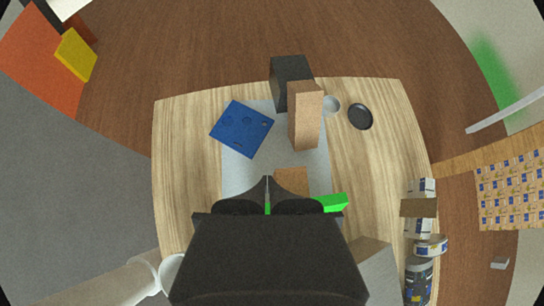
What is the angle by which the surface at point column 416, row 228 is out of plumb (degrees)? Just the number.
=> 0
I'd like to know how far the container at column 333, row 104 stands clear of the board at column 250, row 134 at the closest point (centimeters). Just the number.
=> 9.9
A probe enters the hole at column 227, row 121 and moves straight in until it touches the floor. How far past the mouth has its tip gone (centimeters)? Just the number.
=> 0.5
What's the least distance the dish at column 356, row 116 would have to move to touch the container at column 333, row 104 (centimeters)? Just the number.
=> 2.1
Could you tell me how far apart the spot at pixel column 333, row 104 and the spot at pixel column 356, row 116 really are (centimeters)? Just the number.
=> 6.0
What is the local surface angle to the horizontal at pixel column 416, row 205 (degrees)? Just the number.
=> 72
